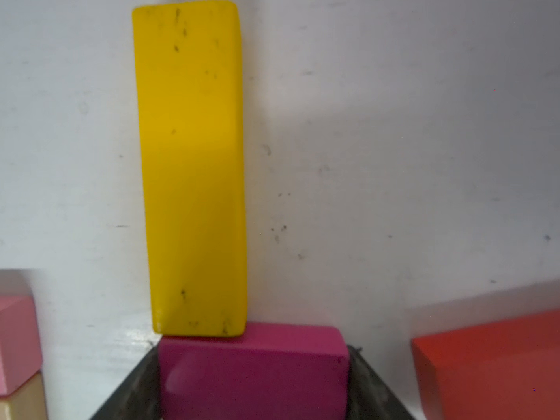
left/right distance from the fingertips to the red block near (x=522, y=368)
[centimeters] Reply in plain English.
Approximately 7.6 centimeters to the right.

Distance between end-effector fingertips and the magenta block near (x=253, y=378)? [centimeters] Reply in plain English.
Estimated at 1.3 centimeters.

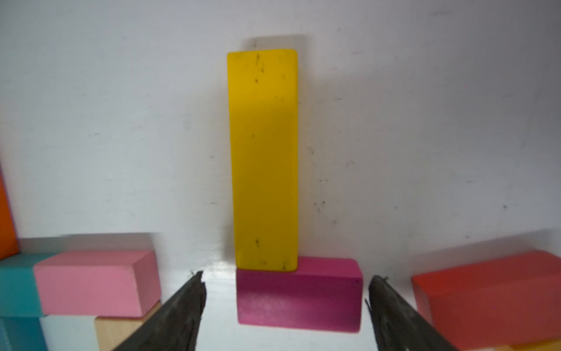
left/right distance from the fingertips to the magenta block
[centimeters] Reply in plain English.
Approximately 0.4 centimeters to the right.

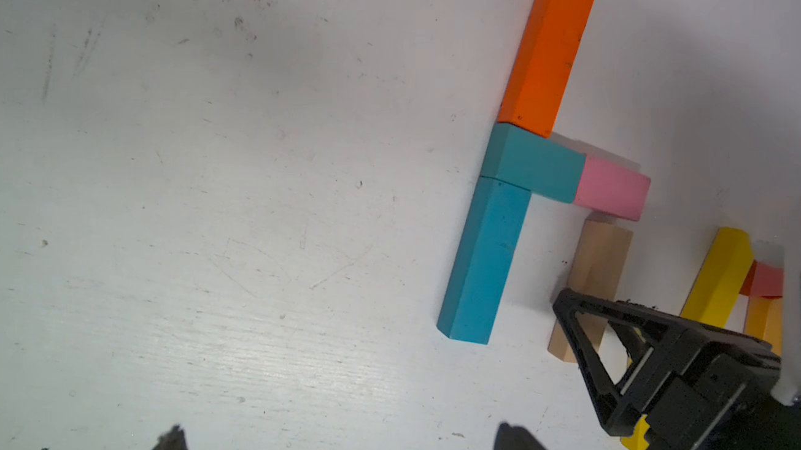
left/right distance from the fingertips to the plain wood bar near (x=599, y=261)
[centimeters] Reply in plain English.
Approximately 16.0 centimeters to the right.

